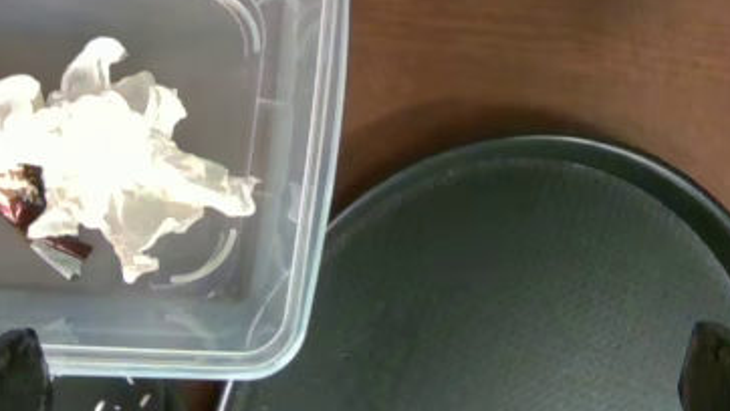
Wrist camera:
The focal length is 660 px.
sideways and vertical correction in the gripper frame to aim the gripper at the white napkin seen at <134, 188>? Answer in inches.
left 4.0 inches, down 2.9 inches

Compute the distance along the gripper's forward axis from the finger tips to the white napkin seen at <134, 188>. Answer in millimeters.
about 169 millimeters

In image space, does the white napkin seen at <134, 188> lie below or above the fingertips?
above

